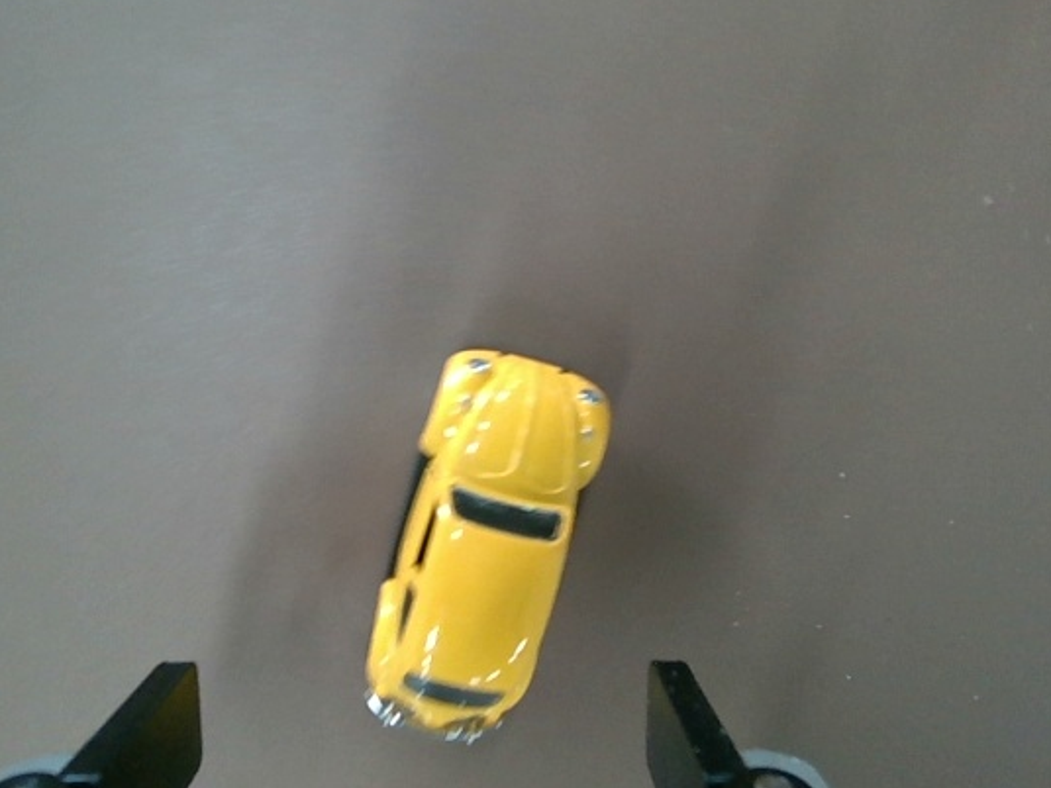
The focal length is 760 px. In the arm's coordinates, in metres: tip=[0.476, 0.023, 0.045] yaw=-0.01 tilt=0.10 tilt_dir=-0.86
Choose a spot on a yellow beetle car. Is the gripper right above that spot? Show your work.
Yellow beetle car: pixel (516, 432)
Spot straight below the gripper: (424, 625)
Gap right in the picture ~ 0.025 m
Gap up in the picture ~ 0.046 m
Picture right, in the arm's axes = (cos(yaw), sin(yaw)) = (cos(-0.01), sin(-0.01)) = (1.000, -0.010)
Picture up, in the arm's axes = (-sin(yaw), cos(yaw)) = (0.010, 1.000)
Move = gap right * picture right + gap up * picture up = 0.025 * (1.000, -0.010) + 0.046 * (0.010, 1.000) = (0.025, 0.046) m
Goal = tip + move = (0.476, 0.023) + (0.025, 0.046) = (0.501, 0.069) m
Length of the move = sqrt(0.025**2 + 0.046**2) = 0.052 m
Lined up (within 0.02 m)? 0.052 >= 0.02, so no
